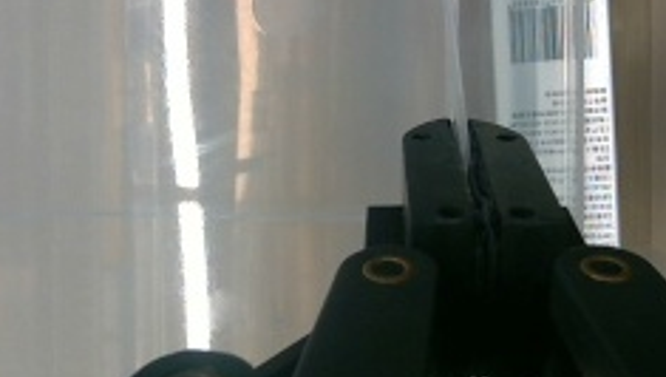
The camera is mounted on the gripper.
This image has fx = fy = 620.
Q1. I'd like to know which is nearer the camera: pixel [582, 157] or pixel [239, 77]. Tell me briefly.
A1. Pixel [582, 157] and pixel [239, 77] differ in depth, and the closer of them is pixel [582, 157].

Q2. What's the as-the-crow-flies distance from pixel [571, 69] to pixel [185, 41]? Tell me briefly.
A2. The 3D distance between pixel [571, 69] and pixel [185, 41] comes to 17.5 cm.

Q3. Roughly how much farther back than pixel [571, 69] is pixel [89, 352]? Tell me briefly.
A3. Pixel [89, 352] is farther from the camera than pixel [571, 69] by 16.7 cm.

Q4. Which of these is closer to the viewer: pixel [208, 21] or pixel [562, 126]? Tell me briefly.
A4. Looking at pixel [208, 21] and pixel [562, 126], what sits nearer the lens is pixel [562, 126].

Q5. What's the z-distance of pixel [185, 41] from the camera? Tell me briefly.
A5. Measured from the camera, pixel [185, 41] is 28.2 cm away.

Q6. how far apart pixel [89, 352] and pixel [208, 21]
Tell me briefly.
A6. The 3D distance between pixel [89, 352] and pixel [208, 21] comes to 18.8 cm.

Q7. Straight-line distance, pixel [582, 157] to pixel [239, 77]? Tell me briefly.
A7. The direct distance between pixel [582, 157] and pixel [239, 77] works out to 15.4 cm.

